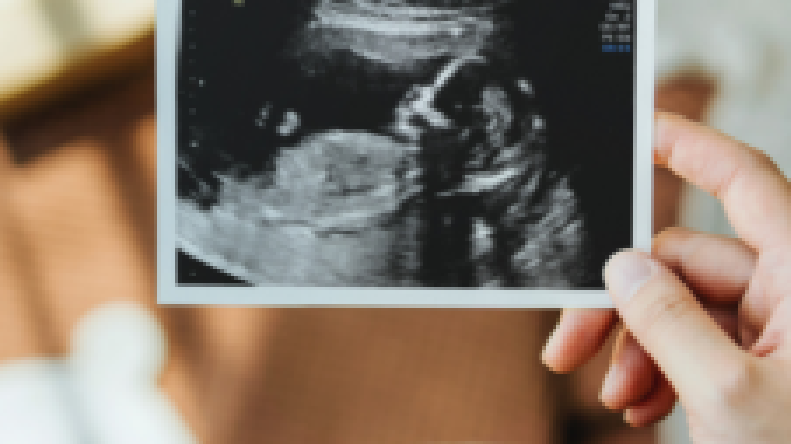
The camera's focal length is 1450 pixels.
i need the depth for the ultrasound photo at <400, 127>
0.381 m
